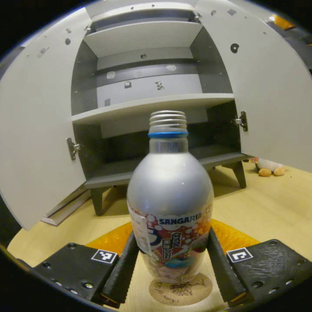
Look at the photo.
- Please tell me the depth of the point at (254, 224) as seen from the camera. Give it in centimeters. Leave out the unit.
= 19.1
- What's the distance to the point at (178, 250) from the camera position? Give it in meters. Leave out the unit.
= 0.074
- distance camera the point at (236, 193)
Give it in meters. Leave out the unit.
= 0.318
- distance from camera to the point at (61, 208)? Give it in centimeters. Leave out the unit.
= 35.7
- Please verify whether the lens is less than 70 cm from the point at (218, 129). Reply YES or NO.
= YES
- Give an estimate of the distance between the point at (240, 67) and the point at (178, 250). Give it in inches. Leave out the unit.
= 15.8
